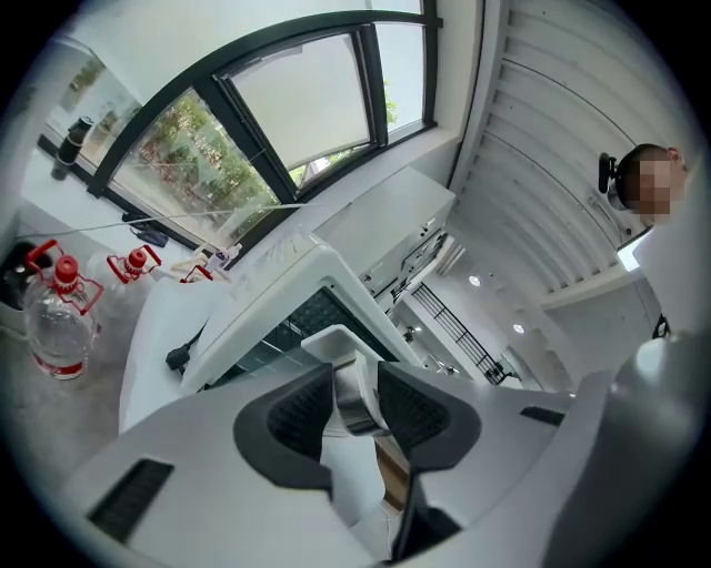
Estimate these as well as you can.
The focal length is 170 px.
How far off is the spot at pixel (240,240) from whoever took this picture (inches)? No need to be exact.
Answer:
Roughly 39 in
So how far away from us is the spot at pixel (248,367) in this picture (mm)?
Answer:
Roughly 192 mm
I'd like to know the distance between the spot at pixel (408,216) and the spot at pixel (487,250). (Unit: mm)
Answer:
Roughly 1909 mm
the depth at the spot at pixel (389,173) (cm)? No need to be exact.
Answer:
Roughly 105 cm
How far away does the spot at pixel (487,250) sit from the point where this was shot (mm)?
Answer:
Roughly 1996 mm
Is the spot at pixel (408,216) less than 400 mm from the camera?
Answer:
No
